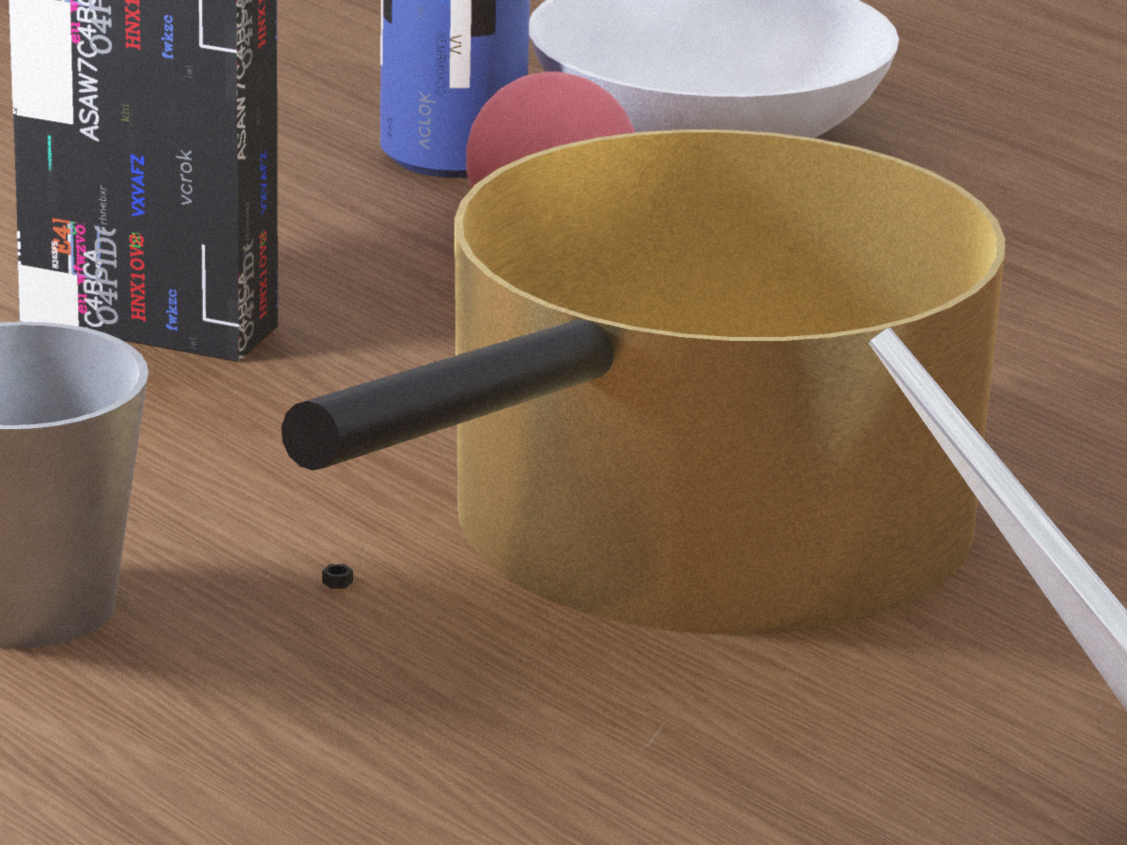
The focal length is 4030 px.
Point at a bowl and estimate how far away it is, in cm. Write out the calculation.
Position in the image: (721, 59)
Edge pixels: (544, 69), (887, 69)
Size in the image = 887 - 544 = 343 px
Physical size ~ 15.5 cm
Distance from the camera = focal length * physical size / size in the image = 4030 * 15.5 / 343 = 182.1 cm
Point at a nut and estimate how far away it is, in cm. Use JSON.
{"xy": [337, 576], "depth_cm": 144.5}
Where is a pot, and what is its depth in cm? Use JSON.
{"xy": [696, 424], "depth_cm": 138.8}
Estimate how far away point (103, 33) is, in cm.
158.3
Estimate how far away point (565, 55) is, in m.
1.882
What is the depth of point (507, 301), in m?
1.409
